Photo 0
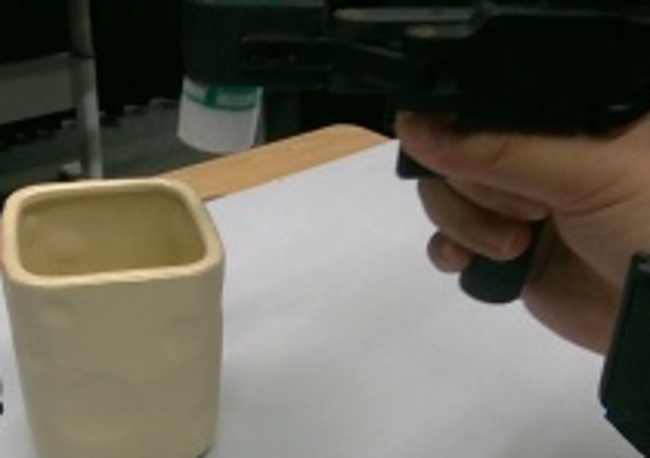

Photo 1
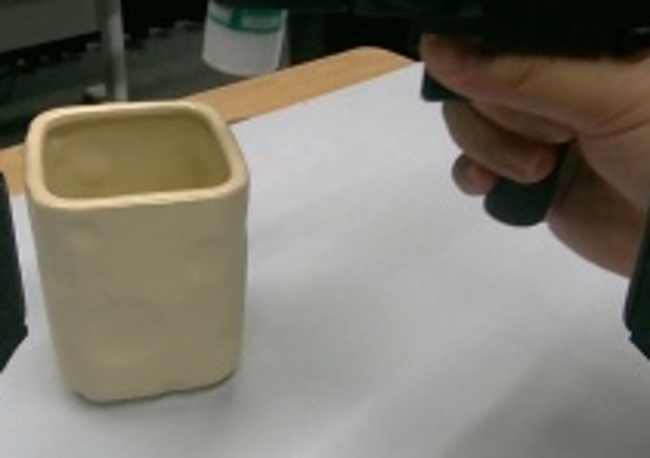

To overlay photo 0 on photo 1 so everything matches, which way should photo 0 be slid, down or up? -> up
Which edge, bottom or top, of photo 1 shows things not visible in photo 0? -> bottom
